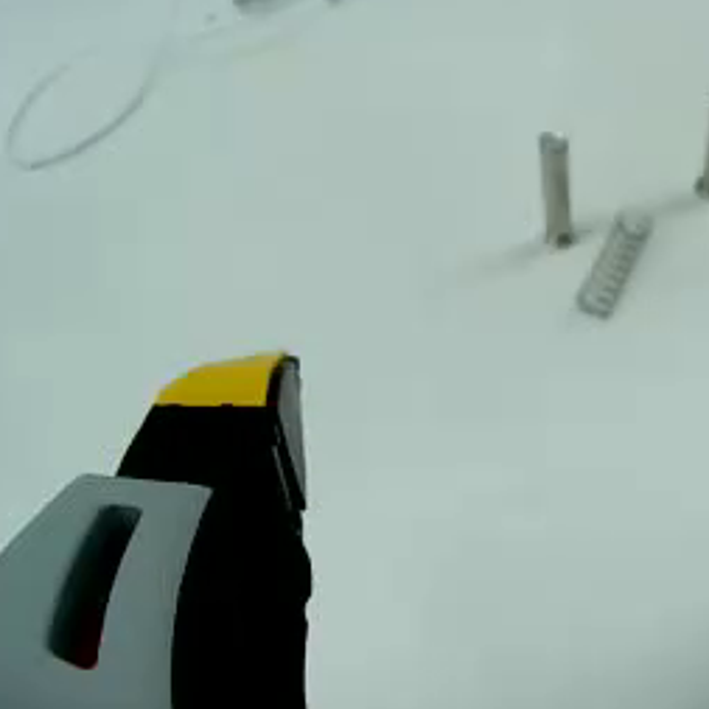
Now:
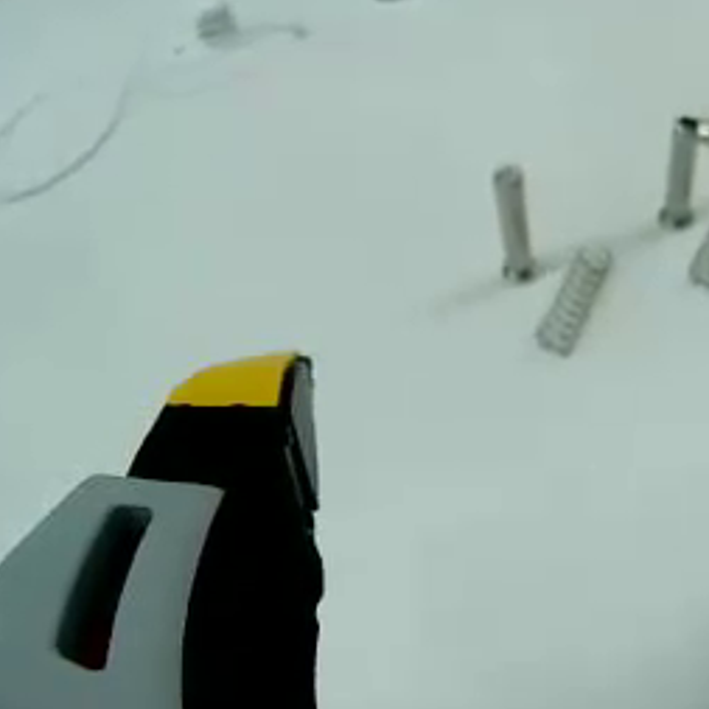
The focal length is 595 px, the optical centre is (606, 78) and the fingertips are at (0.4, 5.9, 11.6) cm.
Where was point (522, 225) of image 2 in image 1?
[564, 191]
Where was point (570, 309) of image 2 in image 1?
[610, 273]
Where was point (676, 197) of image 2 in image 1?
out of view
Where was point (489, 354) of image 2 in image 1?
[525, 319]
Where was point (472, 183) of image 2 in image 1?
[511, 151]
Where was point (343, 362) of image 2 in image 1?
[370, 331]
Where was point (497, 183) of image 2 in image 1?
[541, 149]
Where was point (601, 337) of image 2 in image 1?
[638, 303]
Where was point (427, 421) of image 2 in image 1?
[462, 386]
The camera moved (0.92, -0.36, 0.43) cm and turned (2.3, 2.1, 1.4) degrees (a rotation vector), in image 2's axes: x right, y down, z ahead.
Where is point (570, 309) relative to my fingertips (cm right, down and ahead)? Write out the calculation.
In image 1: (610, 273)
Lens distortion: too large to triangulate
Depth ≈ 23.7 cm
Right of the camera ≈ -1.5 cm
Down from the camera ≈ 9.7 cm
From the fingertips = (right, down, depth) − fingertips = (-1.5, 9.7, 23.7) − (0.4, 5.9, 11.6) = (-1.9, 3.8, 12.1) cm
Between the fingers? no
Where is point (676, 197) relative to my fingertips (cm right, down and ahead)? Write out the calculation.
In image 1: out of view, so can't triangulate
Depth ≈ 27.4 cm
Right of the camera = (x − centre x) × depth / focal length = (676 − 606) × 27.4 / 595 = 3.2 cm
Down from the camera = (y − centre y) × depth / focal length = (197 − 78) × 27.4 / 595 = 5.5 cm
From the fingertips = (right, down, depth) − fingertips = (3.2, 5.5, 27.4) − (0.4, 5.9, 11.6) = (2.8, -0.4, 15.8) cm
Between the fingers? no
